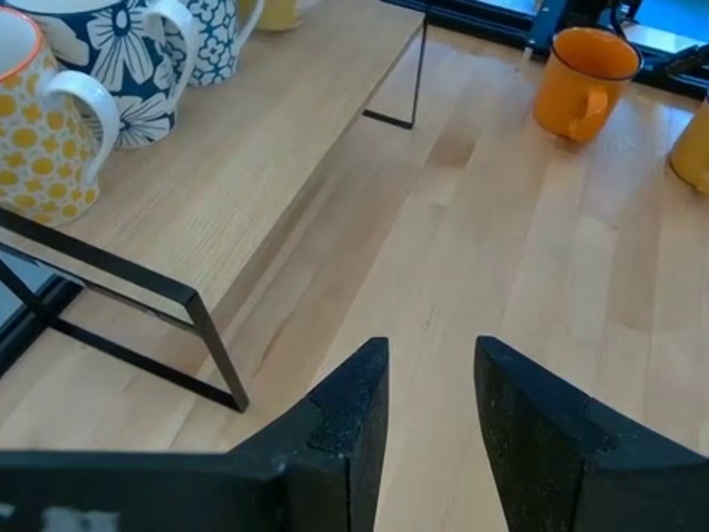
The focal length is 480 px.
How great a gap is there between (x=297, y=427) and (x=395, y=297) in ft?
1.334

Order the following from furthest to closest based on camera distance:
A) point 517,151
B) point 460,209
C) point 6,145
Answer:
point 517,151, point 460,209, point 6,145

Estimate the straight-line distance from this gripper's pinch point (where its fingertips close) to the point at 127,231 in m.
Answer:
0.275

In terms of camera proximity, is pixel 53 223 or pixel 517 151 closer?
pixel 53 223

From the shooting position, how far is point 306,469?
42 millimetres

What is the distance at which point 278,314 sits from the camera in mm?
457

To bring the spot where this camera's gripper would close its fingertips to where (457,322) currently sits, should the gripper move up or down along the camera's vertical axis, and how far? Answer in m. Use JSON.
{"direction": "down", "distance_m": 0.034}

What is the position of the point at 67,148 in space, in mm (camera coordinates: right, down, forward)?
(-167, -68, 288)

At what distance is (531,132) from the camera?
62.0cm

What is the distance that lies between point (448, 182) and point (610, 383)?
0.279 metres

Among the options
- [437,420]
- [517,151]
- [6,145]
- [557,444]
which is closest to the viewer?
[557,444]

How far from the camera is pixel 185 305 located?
0.259 m

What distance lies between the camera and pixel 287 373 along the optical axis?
421mm

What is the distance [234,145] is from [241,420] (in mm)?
220

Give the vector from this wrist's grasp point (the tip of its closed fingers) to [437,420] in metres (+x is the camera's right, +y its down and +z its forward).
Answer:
(0.053, 0.110, 0.288)

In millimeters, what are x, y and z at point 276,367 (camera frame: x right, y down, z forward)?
(-67, 89, 425)

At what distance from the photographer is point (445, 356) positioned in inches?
17.01

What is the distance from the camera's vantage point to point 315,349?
1.428 ft

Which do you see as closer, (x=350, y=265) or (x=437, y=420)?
(x=437, y=420)

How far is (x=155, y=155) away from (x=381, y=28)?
257mm

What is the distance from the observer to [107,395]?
1.337 ft

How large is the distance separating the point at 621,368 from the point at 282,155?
0.356 meters

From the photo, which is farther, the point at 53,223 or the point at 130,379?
the point at 130,379

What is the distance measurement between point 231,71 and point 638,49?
0.638 meters

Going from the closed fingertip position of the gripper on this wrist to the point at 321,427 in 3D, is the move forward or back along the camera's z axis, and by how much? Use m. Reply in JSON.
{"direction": "back", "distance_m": 0.044}

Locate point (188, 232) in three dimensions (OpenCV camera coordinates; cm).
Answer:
(-10.9, -2.2, 32.4)

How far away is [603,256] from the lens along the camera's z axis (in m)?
0.502
